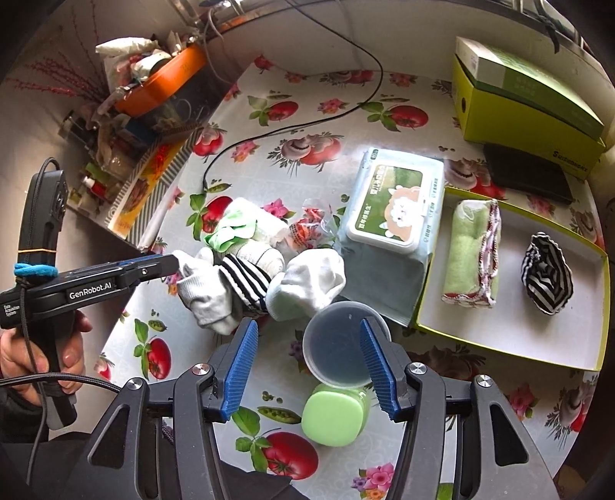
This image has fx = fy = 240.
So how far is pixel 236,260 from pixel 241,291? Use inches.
1.3
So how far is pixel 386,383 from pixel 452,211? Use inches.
8.7
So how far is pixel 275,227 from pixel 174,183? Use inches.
13.4
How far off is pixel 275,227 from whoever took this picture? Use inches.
10.9
